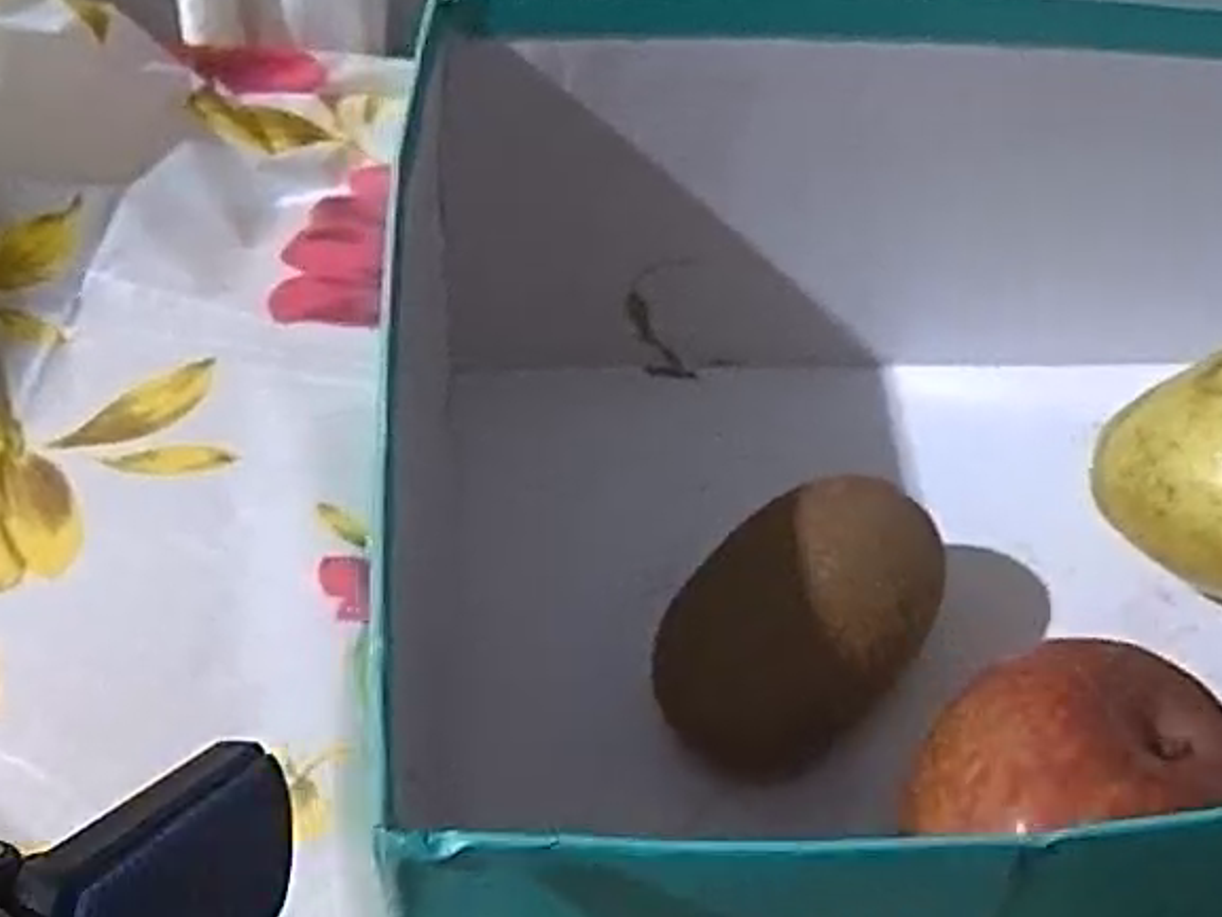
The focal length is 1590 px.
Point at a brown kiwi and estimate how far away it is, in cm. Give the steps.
Location: (803, 617)
Opposite edges: (684, 744), (912, 500)
Apparent size = sqrt((912 - 684)^2 + (744 - 500)^2) = 334 px
True size: about 6.8 cm
Depth = focal length * true size / apparent size = 1590 * 6.8 / 334 = 32.4 cm
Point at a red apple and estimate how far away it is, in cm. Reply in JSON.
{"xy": [1074, 731], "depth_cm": 25.6}
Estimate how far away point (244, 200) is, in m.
0.42
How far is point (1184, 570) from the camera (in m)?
0.34
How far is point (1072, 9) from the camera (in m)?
0.34
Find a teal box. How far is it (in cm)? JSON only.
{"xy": [710, 244], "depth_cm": 37.6}
